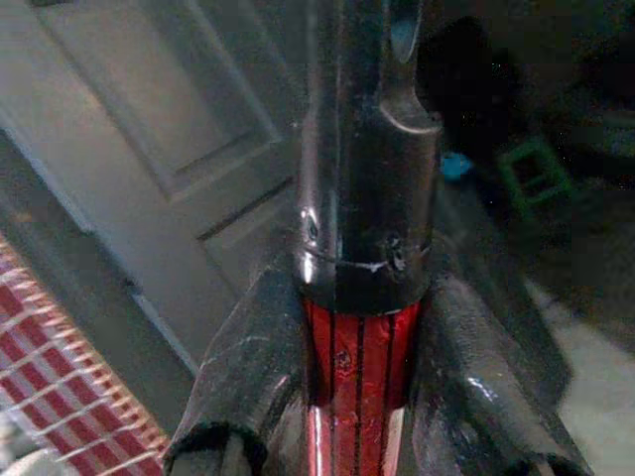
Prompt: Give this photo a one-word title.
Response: Grasped

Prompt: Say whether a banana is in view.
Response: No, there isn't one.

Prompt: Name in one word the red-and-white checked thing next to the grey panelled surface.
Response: Cloth

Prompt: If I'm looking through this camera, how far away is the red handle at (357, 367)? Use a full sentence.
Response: The picture puts the red handle at (357, 367) at a depth of 70 millimetres.

